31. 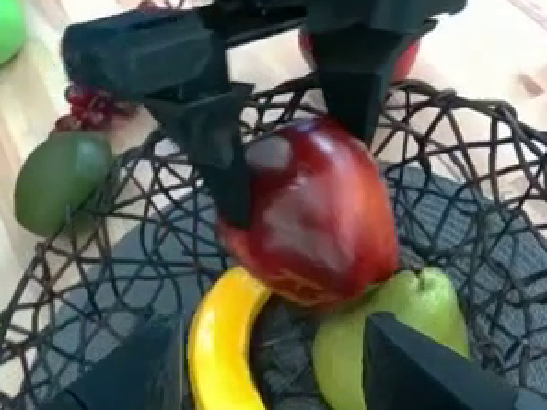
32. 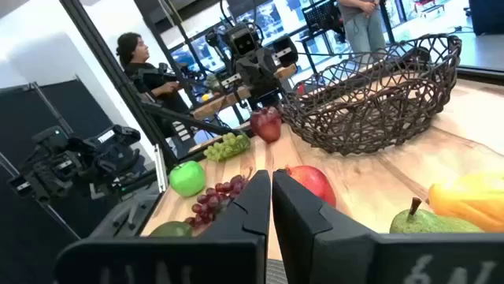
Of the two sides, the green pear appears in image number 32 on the right.
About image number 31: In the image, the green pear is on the right.
